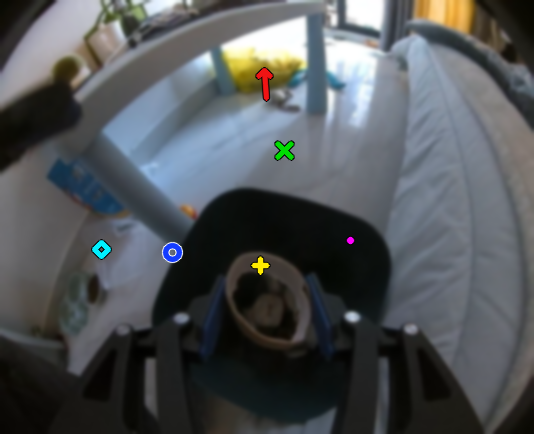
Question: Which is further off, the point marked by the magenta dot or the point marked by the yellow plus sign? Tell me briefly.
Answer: Farther: the point marked by the magenta dot

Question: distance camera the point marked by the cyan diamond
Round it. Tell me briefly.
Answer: 57 cm.

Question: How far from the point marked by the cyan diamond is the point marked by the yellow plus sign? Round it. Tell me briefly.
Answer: About 75 cm.

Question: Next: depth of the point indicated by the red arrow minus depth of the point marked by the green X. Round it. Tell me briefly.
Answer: About 10 cm.

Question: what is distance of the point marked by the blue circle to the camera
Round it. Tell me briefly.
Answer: About 53 cm.

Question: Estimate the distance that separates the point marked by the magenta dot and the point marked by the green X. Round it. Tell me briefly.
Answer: 48 cm or so.

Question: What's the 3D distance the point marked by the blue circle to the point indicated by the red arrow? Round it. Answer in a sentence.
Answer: It comes to 83 cm.

